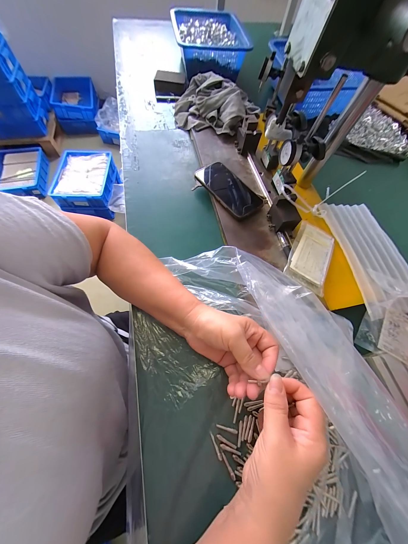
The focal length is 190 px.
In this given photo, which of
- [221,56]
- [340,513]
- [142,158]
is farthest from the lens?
[221,56]

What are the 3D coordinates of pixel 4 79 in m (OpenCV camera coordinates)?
(-1.371, -1.317, 1.322)

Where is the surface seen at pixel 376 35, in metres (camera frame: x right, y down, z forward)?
(0.201, -0.274, 0.225)

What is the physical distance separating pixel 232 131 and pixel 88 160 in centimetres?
119.7

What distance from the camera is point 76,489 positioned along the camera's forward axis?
16.6 centimetres

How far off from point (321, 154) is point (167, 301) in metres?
0.370

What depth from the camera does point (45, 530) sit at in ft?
0.462

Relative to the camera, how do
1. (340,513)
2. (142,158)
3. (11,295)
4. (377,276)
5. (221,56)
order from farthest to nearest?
1. (221,56)
2. (142,158)
3. (377,276)
4. (340,513)
5. (11,295)

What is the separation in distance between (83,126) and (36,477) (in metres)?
2.344

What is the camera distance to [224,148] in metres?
0.497

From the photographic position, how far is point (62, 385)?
0.171m

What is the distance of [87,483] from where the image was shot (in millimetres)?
177

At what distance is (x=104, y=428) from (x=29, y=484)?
0.257ft

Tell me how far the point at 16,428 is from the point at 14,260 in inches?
5.35

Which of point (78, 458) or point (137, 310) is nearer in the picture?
point (78, 458)

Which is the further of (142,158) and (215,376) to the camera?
(142,158)

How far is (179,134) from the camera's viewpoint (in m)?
0.542

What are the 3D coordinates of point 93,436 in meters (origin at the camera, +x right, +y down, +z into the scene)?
(-0.112, 0.167, 0.190)

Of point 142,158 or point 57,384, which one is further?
point 142,158

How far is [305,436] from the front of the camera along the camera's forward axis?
7.23 inches

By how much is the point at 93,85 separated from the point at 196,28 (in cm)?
167.8

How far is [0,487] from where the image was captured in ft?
0.404

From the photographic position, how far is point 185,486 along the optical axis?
9.14 inches
